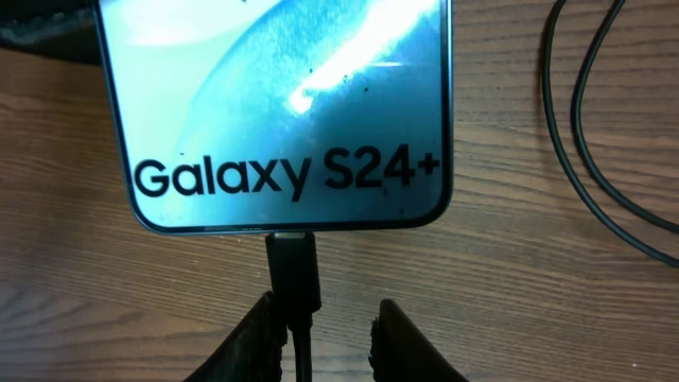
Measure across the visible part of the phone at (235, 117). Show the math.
Actual size ≈ 7.3 cm
Edge pixels: (116, 117), (452, 117)
Size in pixels = 452 - 116 = 336 px
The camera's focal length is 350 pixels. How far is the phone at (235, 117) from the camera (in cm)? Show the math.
Distance from the camera = focal length × actual size / size in pixels = 350 × 7.3 / 336 = 7.6 cm
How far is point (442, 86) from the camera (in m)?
0.069
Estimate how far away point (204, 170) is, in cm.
7.6
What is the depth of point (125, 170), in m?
0.078
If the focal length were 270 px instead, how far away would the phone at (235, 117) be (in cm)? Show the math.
Distance from the camera = focal length × actual size / size in pixels = 270 × 7.3 / 336 = 5.9 cm
